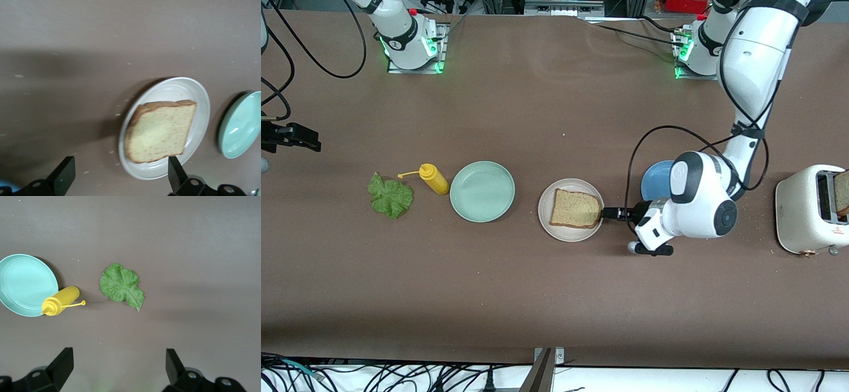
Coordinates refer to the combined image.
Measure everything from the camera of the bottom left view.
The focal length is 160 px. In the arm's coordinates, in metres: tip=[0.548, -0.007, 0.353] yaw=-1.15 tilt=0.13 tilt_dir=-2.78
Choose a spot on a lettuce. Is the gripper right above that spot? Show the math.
Lettuce: pixel (121, 286)
Where the gripper would land: (128, 287)
Offset right in the image ≈ -0.022 m
Offset up in the image ≈ 0.002 m
Image right, in the arm's axes = (cos(yaw), sin(yaw)) = (cos(-1.15), sin(-1.15)) = (0.408, -0.913)
Image up, in the arm's axes = (-sin(yaw), cos(yaw)) = (0.913, 0.408)
Move = offset right × image right + offset up × image up = -0.022 × (0.408, -0.913) + 0.002 × (0.913, 0.408) = (-0.007, 0.021) m
Goal = tip + move = (0.548, -0.007) + (-0.007, 0.021) = (0.541, 0.014) m
Distance to move = √((-0.007)² + 0.021²) = 0.022 m
Lined up (within 0.02 m)? 0.022 ≥ 0.02, so no
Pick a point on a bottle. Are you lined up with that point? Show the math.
Bottle: pixel (61, 301)
Where the gripper would land: (128, 287)
Offset right in the image ≈ -0.162 m
Offset up in the image ≈ -0.011 m
Image right, in the arm's axes = (cos(yaw), sin(yaw)) = (cos(-1.15), sin(-1.15)) = (0.408, -0.913)
Image up, in the arm's axes = (-sin(yaw), cos(yaw)) = (0.913, 0.408)
Move = offset right × image right + offset up × image up = -0.162 × (0.408, -0.913) + (-0.011) × (0.913, 0.408) = (-0.076, 0.143) m
Goal = tip + move = (0.548, -0.007) + (-0.076, 0.143) = (0.472, 0.136) m
Distance to move = √((-0.076)² + 0.143²) = 0.162 m
Lined up (within 0.02 m)? 0.162 ≥ 0.02, so no
